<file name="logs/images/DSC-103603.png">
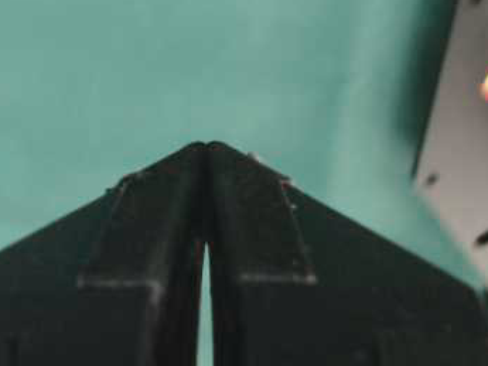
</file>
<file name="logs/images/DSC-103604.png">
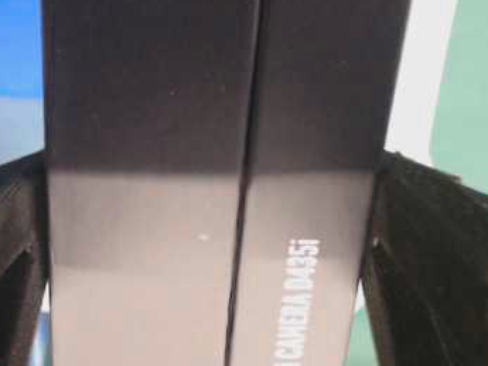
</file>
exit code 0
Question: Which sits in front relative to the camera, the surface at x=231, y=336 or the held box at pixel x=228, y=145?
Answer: The held box at pixel x=228, y=145.

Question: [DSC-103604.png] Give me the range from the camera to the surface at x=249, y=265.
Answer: 13.6 centimeters.

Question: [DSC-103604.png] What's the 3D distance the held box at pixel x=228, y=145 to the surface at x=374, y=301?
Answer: 3.5 centimeters.

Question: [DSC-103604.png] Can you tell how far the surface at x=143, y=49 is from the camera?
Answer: 11.3 centimeters.

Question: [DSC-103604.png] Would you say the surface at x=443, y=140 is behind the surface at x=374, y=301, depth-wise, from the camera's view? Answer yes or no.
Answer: Yes.

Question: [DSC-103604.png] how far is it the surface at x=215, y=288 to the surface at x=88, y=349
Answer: 2.3 centimeters.

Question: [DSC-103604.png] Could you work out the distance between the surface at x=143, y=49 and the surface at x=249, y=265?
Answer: 3.9 centimeters.

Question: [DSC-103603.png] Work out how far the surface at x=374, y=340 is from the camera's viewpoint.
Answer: 8.1 centimeters.

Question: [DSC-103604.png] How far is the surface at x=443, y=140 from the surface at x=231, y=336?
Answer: 33.3 centimeters.

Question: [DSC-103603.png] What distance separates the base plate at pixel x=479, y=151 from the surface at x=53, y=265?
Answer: 31.6 centimeters.

